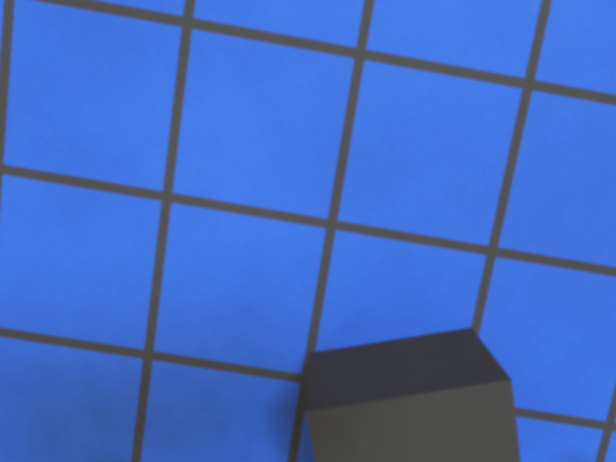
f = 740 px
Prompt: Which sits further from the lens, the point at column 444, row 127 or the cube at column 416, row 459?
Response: the point at column 444, row 127

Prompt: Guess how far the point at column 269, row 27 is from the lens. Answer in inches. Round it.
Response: 6 inches

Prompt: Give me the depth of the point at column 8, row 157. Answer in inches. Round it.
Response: 6 inches

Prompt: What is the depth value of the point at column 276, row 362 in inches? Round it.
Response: 6 inches

